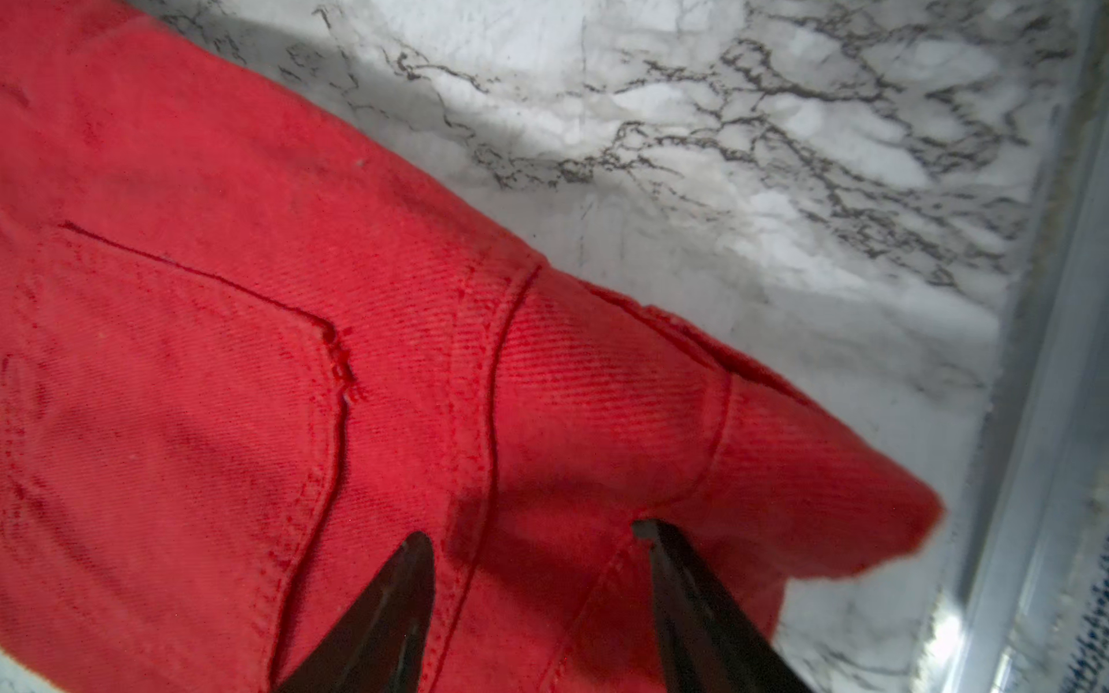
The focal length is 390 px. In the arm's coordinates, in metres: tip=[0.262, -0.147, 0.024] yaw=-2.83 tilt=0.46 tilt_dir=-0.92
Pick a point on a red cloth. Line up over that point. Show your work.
Red cloth: pixel (302, 369)
Where the gripper would land: (543, 557)
Offset right in the picture ≈ -0.064 m
Offset up in the picture ≈ 0.042 m
Picture right, in the arm's axes = (cos(yaw), sin(yaw)) = (cos(-2.83), sin(-2.83)) = (-0.952, -0.307)
Picture up, in the arm's axes = (-sin(yaw), cos(yaw)) = (0.307, -0.952)
Move = offset right * picture right + offset up * picture up = -0.064 * (-0.952, -0.307) + 0.042 * (0.307, -0.952) = (0.074, -0.020) m
Goal = tip + move = (0.262, -0.147) + (0.074, -0.020) = (0.336, -0.167) m
Length of the move = sqrt(0.074^2 + (-0.020)^2) = 0.077 m
Lined up before the move (within 0.02 m)? 0.077 >= 0.02, so no
